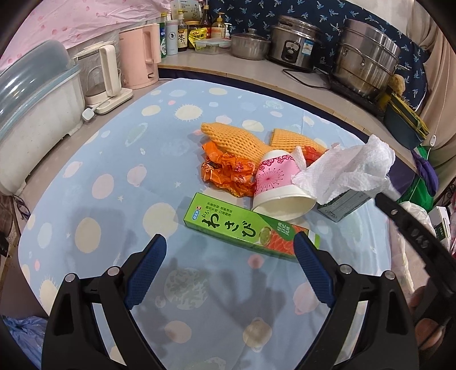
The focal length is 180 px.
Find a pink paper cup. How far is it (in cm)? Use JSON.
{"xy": [278, 198], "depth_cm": 18.4}
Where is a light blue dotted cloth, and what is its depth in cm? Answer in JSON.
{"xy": [221, 306], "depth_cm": 15.9}
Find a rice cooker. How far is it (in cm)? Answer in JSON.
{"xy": [295, 40], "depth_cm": 50.8}
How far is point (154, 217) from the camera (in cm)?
21.0
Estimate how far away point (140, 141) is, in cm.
28.9
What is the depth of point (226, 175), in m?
0.234
